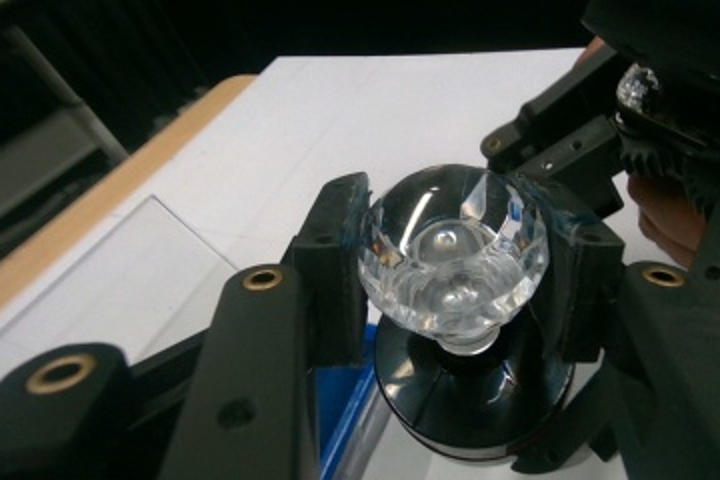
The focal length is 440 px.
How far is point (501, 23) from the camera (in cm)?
68.7
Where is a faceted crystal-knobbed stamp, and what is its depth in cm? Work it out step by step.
Position in the image: (453, 257)
Endpoints: (394, 319), (510, 182)
Span in the image = sqrt((510 - 394)**2 + (319 - 182)**2) = 180 px
True span ~ 3.8 cm
Depth = focal length * true span / span in the image = 440 * 3.8 / 180 = 9.3 cm
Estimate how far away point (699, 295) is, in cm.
7.2
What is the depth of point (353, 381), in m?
0.208
